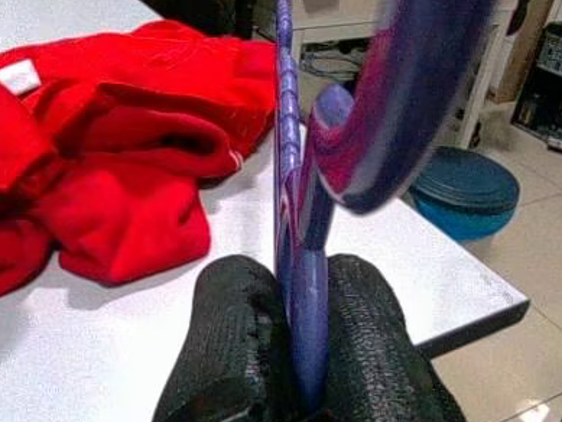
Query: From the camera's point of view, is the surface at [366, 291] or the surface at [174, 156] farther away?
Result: The surface at [174, 156]
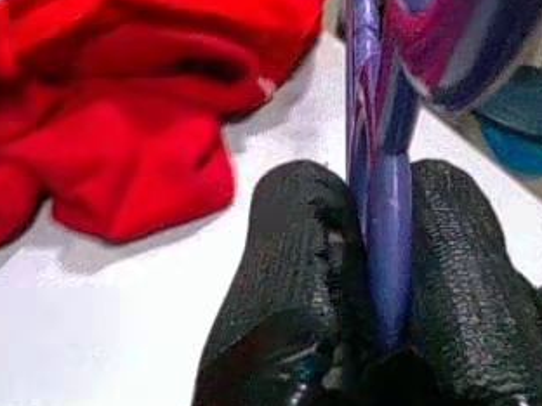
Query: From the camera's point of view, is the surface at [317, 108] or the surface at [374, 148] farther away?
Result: The surface at [317, 108]
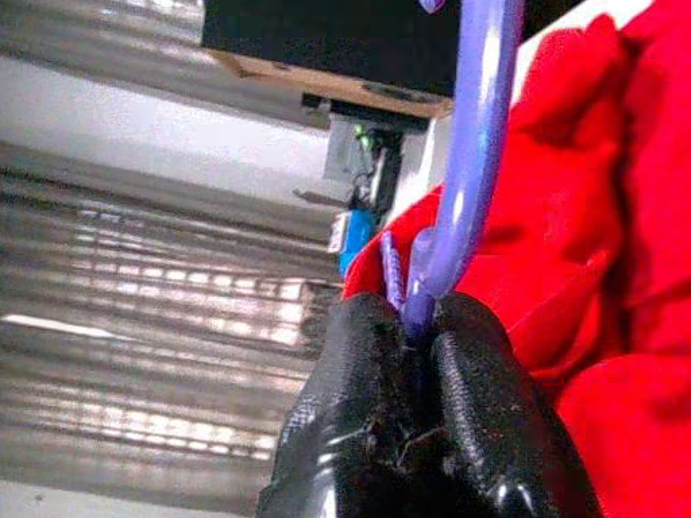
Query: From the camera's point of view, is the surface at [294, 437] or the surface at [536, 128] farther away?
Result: The surface at [536, 128]
